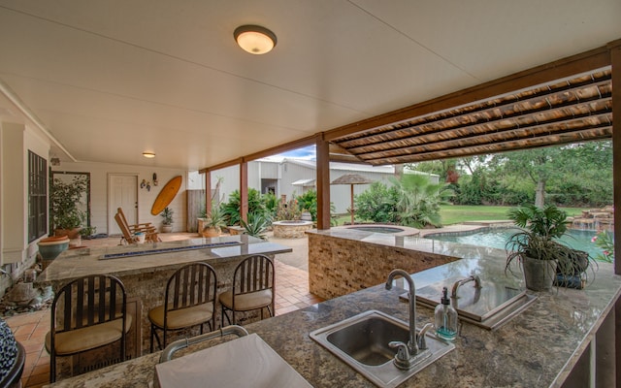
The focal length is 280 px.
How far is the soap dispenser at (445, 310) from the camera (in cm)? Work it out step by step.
Endpoints: (446, 287), (445, 340)
True size ≈ 23.2 cm
Apparent size = sqrt((446 - 445)^2 + (340 - 287)^2) = 53 px
Depth = focal length * true size / apparent size = 280 * 23.2 / 53 = 122.6 cm
